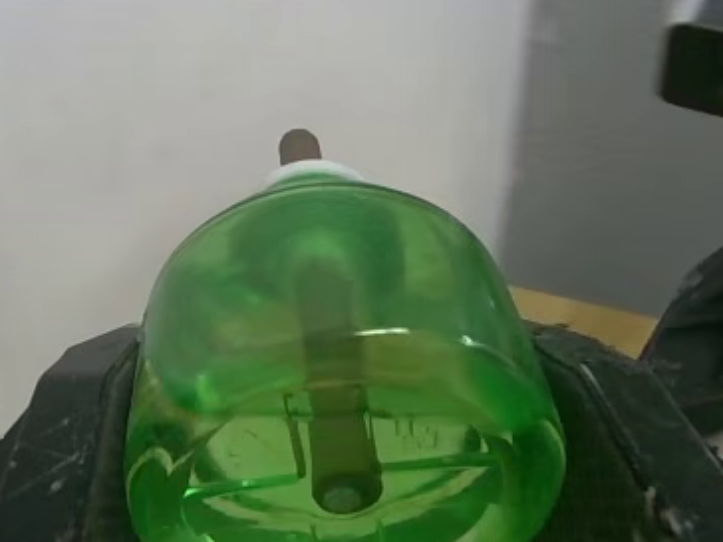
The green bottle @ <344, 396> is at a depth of 7.2 cm.
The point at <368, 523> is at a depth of 7.9 cm.
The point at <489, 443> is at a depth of 7.6 cm.
